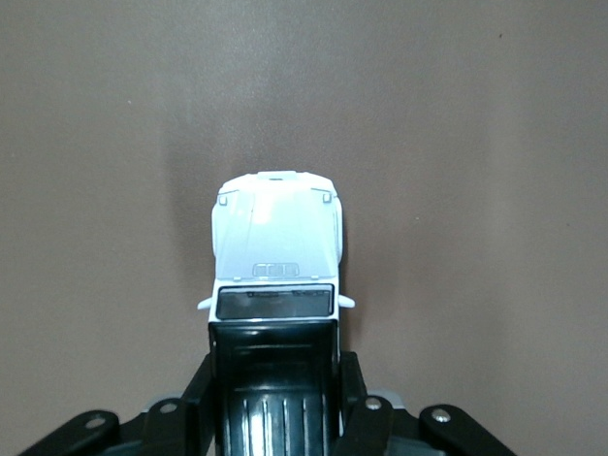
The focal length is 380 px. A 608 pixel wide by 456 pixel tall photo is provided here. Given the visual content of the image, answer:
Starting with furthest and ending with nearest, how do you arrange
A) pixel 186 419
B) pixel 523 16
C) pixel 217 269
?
pixel 523 16
pixel 217 269
pixel 186 419

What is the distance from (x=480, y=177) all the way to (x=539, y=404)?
11.2cm

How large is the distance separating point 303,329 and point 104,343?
10.8cm

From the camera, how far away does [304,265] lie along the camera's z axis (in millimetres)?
142

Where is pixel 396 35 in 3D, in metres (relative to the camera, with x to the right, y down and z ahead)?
(0.041, -0.085, 0.165)

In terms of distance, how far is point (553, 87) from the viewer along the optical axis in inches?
6.52

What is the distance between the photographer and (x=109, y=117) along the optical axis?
0.551 ft

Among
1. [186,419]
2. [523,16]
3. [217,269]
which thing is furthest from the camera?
[523,16]

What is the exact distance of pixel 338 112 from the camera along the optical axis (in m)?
0.17

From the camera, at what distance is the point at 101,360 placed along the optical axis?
0.579 ft

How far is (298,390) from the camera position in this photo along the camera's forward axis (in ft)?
0.42

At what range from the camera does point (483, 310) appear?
6.83 inches

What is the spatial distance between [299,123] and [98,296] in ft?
0.40

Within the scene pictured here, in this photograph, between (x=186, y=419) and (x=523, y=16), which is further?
(x=523, y=16)

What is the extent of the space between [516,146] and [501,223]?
3.5 centimetres

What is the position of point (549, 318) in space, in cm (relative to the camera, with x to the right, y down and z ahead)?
(11.5, 4.2, 17.3)

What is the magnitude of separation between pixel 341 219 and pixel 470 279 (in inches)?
2.60

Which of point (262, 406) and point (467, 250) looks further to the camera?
point (467, 250)

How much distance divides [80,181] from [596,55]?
23.7cm

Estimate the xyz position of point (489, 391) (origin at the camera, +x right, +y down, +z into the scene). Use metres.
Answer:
(0.088, 0.078, 0.176)

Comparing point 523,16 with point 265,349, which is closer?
point 265,349

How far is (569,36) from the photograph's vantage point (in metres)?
0.16

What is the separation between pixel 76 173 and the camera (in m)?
0.17
